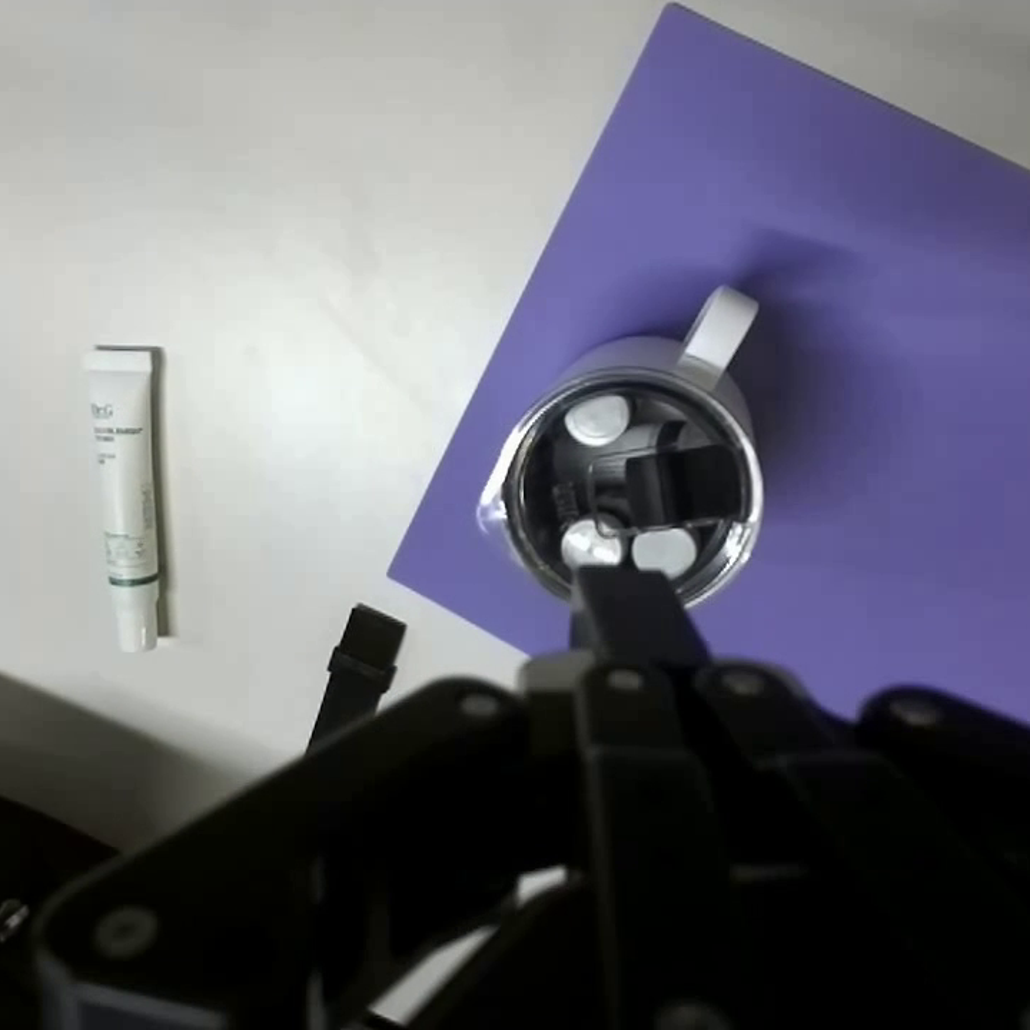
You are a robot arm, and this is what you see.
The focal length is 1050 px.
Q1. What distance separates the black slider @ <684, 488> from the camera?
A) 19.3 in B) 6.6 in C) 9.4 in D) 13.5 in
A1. D

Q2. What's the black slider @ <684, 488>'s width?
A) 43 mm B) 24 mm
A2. B

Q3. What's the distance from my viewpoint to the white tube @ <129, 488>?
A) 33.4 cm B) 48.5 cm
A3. B

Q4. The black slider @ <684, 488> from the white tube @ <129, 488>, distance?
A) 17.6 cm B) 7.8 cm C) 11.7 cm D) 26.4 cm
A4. D

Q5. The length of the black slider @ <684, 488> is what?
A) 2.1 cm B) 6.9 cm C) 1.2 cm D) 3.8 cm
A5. D

